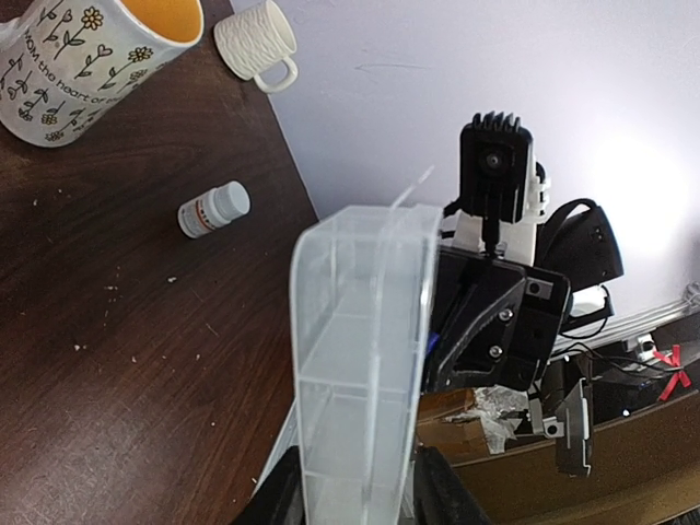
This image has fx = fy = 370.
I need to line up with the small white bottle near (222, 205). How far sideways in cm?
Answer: Left 11.2 centimetres
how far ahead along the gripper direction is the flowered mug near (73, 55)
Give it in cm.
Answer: 8.3 centimetres
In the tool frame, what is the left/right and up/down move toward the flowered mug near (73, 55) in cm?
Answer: Left 13.6 centimetres and up 13.2 centimetres
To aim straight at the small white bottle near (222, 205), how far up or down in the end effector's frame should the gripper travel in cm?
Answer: Up 2.3 centimetres
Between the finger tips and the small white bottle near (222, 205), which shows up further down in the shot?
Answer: The finger tips
